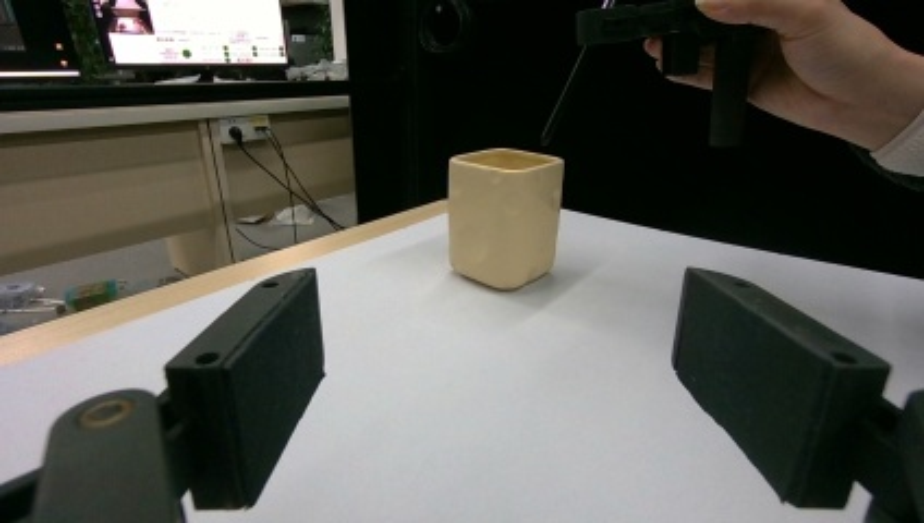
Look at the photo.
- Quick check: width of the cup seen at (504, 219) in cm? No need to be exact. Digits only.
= 10
